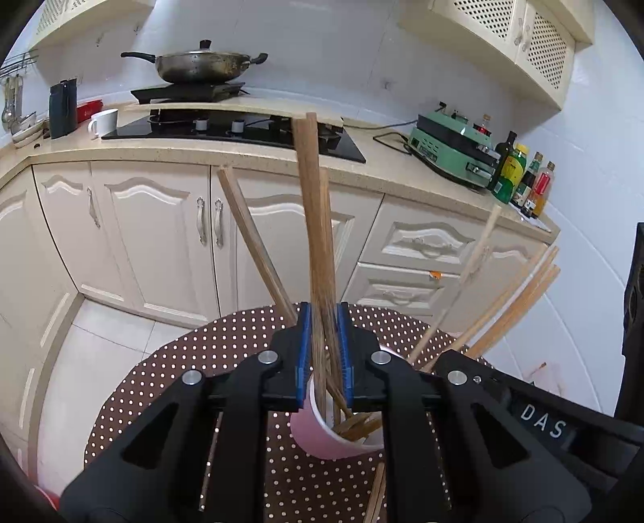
[INFO] the surface at (299, 276)–the surface at (172, 215) distance (cm): 39.1
[INFO] the surface at (180, 372)–the surface at (429, 256) distance (cm): 68.3
[INFO] the surface at (405, 75)–the surface at (173, 101) distance (cm): 88.5
[INFO] lens-to-surface at (405, 75) distance (cm): 82.0
[INFO] the surface at (173, 101) distance from viewpoint (cm): 49.0
[INFO] the surface at (411, 174) distance from viewpoint (cm): 62.2
[INFO] farther of the surface at (180, 372) and the surface at (429, 256): surface at (429, 256)
[INFO] the surface at (172, 215) range from camera (cm): 55.4
